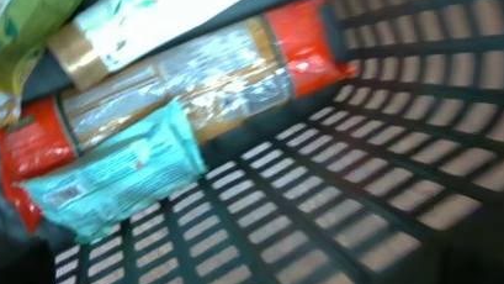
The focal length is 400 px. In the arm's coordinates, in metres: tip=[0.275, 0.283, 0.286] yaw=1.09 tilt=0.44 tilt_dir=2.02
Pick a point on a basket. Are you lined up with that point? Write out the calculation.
Basket: pixel (483, 43)
Where the gripper would land: (158, 132)
Error right in the image ≈ 0.188 m
Error up in the image ≈ 0.065 m
Image right, in the arm's axes = (cos(yaw), sin(yaw)) = (cos(1.09), sin(1.09)) = (0.462, 0.887)
Image up, in the arm's axes = (-sin(yaw), cos(yaw)) = (-0.887, 0.462)
Move = error right × image right + error up × image up = 0.188 × (0.462, 0.887) + 0.065 × (-0.887, 0.462) = (0.029, 0.197) m
New position = tip + move = (0.275, 0.283) + (0.029, 0.197) = (0.304, 0.480) m
Distance to move = √(0.029² + 0.197²) = 0.199 m
Lined up (within 0.02 m)? 0.199 ≥ 0.02, so no
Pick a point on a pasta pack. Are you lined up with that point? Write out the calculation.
Pasta pack: pixel (187, 82)
Where the gripper would land: (158, 132)
Error right in the image ≈ 0.025 m
Error up in the image ≈ 0.038 m
Image right, in the arm's axes = (cos(yaw), sin(yaw)) = (cos(1.09), sin(1.09)) = (0.462, 0.887)
Image up, in the arm's axes = (-sin(yaw), cos(yaw)) = (-0.887, 0.462)
Move = error right × image right + error up × image up = 0.025 × (0.462, 0.887) + 0.038 × (-0.887, 0.462) = (-0.022, 0.040) m
New position = tip + move = (0.275, 0.283) + (-0.022, 0.040) = (0.253, 0.323) m
Distance to move = √((-0.022)² + 0.040²) = 0.046 m
Lined up (within 0.02 m)? 0.046 ≥ 0.02, so no
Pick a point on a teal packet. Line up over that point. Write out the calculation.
Teal packet: pixel (115, 174)
Where the gripper would land: (158, 132)
Error right in the image ≈ -0.032 m
Error up in the image ≈ -0.031 m
Image right, in the arm's axes = (cos(yaw), sin(yaw)) = (cos(1.09), sin(1.09)) = (0.462, 0.887)
Image up, in the arm's axes = (-sin(yaw), cos(yaw)) = (-0.887, 0.462)
Move = error right × image right + error up × image up = -0.032 × (0.462, 0.887) + (-0.031) × (-0.887, 0.462) = (0.013, -0.043) m
New position = tip + move = (0.275, 0.283) + (0.013, -0.043) = (0.288, 0.240) m
Distance to move = √(0.013² + (-0.043)²) = 0.045 m
Lined up already (within 0.02 m)? 0.045 ≥ 0.02, so no
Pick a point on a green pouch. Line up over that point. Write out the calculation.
Green pouch: pixel (15, 26)
Where the gripper would land: (158, 132)
Error right in the image ≈ -0.095 m
Error up in the image ≈ 0.074 m
Image right, in the arm's axes = (cos(yaw), sin(yaw)) = (cos(1.09), sin(1.09)) = (0.462, 0.887)
Image up, in the arm's axes = (-sin(yaw), cos(yaw)) = (-0.887, 0.462)
Move = error right × image right + error up × image up = -0.095 × (0.462, 0.887) + 0.074 × (-0.887, 0.462) = (-0.110, -0.050) m
New position = tip + move = (0.275, 0.283) + (-0.110, -0.050) = (0.165, 0.233) m
Distance to move = √((-0.110)² + (-0.050)²) = 0.121 m
Lined up already (within 0.02 m)? 0.121 ≥ 0.02, so no
